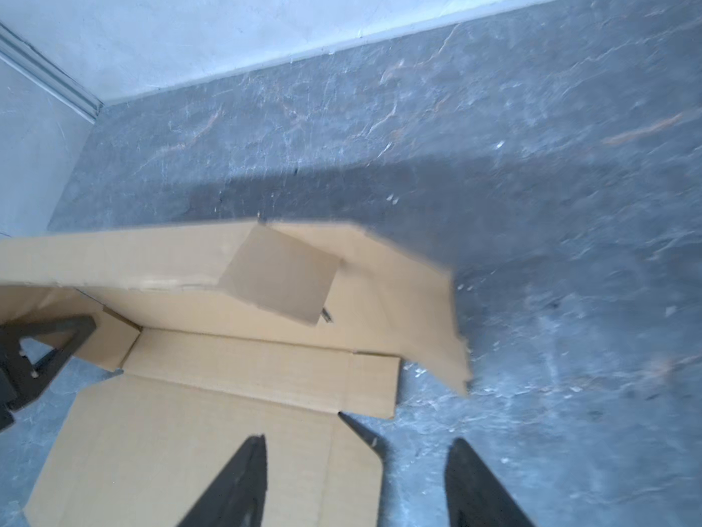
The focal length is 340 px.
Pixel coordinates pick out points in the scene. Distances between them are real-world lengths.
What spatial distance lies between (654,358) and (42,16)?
2.854 ft

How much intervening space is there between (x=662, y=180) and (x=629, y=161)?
26mm

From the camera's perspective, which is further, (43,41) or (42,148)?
(42,148)

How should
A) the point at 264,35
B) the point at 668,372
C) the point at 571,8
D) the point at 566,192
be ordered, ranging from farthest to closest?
the point at 264,35, the point at 571,8, the point at 566,192, the point at 668,372

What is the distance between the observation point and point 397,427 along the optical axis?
0.268 metres

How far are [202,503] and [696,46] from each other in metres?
0.427

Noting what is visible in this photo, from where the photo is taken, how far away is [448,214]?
1.012ft

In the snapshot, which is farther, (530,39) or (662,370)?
(530,39)

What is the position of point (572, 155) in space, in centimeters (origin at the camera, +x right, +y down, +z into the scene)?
(18.8, -8.6, 28.1)

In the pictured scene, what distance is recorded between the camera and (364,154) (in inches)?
14.56

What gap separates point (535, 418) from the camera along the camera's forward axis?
23.4cm

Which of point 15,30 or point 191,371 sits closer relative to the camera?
point 191,371

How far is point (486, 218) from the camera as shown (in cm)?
29.4

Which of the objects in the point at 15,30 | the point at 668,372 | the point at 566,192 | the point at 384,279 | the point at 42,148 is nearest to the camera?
the point at 384,279

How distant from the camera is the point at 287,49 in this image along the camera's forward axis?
0.489 metres

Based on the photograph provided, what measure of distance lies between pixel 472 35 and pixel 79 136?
0.770 m

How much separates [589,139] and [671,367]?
173 mm

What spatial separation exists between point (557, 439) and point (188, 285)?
0.809ft

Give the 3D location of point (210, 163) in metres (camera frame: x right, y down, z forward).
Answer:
(-0.195, -0.130, 0.471)

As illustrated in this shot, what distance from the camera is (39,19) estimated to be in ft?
1.801

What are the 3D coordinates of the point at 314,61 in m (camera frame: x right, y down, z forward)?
(-0.049, -0.256, 0.454)

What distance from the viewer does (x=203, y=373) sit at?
35.6cm

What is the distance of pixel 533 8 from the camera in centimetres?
34.5
